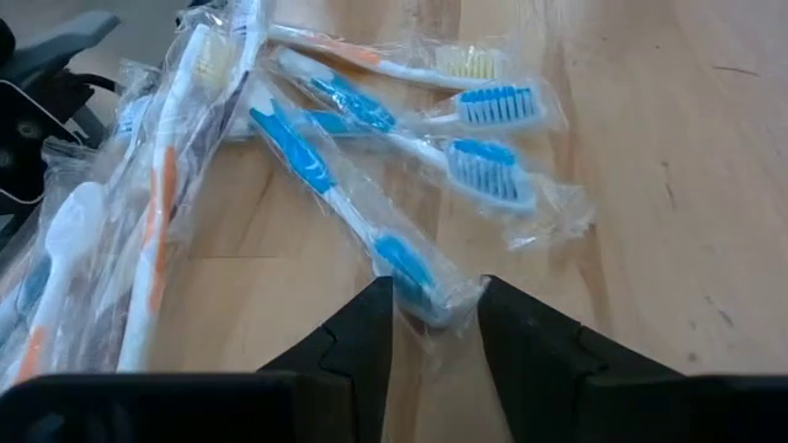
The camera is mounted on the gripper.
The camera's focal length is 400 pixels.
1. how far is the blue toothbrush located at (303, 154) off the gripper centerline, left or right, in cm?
left 4.5cm
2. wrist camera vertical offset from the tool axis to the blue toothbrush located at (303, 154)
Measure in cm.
up 2.8cm
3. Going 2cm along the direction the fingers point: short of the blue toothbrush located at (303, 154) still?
yes
